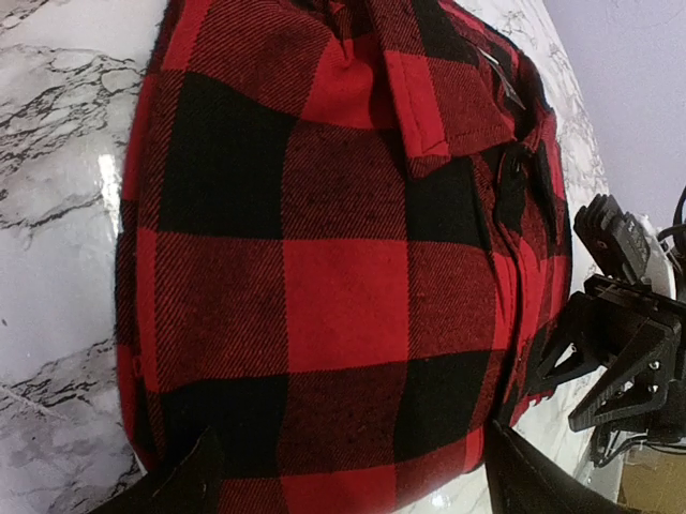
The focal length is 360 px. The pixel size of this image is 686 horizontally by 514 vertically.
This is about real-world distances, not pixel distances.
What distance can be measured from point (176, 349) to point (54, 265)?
43mm

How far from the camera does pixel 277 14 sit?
0.292ft

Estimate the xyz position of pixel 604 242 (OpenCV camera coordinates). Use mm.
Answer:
(143, -12, 169)

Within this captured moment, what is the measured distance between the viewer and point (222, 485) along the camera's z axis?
0.284 ft

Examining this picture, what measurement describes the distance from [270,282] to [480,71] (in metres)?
0.12

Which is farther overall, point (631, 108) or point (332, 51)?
point (631, 108)

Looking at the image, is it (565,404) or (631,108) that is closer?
(565,404)

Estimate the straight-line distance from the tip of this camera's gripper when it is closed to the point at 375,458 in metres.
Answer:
0.02

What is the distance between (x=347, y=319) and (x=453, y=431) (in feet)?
0.20

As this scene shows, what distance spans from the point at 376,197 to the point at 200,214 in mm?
51

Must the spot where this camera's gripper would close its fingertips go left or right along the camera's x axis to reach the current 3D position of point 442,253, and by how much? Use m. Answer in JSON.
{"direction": "right", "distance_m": 0.029}

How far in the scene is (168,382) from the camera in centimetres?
8.1

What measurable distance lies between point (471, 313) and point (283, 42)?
106 millimetres

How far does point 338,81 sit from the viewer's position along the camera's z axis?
0.10 m

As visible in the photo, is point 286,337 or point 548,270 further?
point 548,270

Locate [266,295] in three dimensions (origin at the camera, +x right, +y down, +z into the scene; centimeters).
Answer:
(-2.2, 0.8, 9.4)

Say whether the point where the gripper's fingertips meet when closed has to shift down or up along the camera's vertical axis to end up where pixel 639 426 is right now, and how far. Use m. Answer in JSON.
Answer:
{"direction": "down", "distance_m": 0.176}

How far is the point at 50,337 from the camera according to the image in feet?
0.24

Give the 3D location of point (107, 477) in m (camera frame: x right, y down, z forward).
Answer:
(-0.070, 0.062, 0.076)

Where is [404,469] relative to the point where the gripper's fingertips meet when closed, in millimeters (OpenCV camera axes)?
(18, 18, 17)

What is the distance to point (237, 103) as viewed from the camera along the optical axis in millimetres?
88

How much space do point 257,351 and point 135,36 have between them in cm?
10.9

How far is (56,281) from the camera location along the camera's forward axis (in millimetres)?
75

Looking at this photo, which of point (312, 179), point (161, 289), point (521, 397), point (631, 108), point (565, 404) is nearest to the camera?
point (161, 289)

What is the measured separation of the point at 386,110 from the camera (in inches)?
4.35

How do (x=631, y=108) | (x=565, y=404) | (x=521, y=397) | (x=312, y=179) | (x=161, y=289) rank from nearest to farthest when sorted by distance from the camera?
(x=161, y=289) < (x=312, y=179) < (x=521, y=397) < (x=565, y=404) < (x=631, y=108)

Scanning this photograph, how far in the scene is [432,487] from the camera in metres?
0.12
